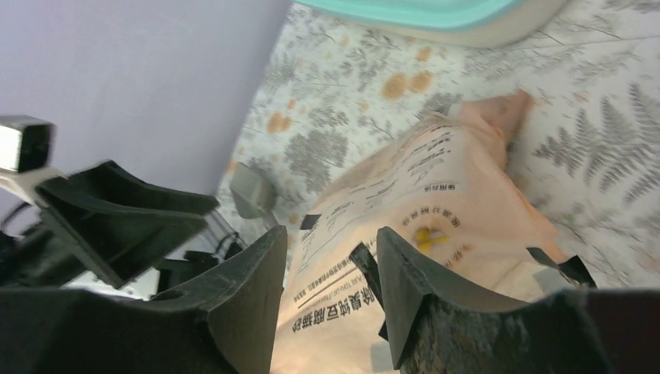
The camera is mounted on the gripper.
Comparing the surface at (x=296, y=73) with the surface at (x=469, y=133), the nearer to the camera is the surface at (x=469, y=133).
Comparing the surface at (x=57, y=22) with the surface at (x=462, y=25), the nearer to the camera is the surface at (x=462, y=25).
Comparing the surface at (x=164, y=121) with the surface at (x=370, y=332), the nearer to the camera is the surface at (x=370, y=332).
The surface at (x=338, y=240) appears at a camera distance of 25.8 centimetres.
The segment joining the surface at (x=370, y=332) and the surface at (x=57, y=22) has a length of 68.1 centimetres.
The distance separating the surface at (x=296, y=73) and the surface at (x=164, y=121) is roughly 29.4 centimetres.
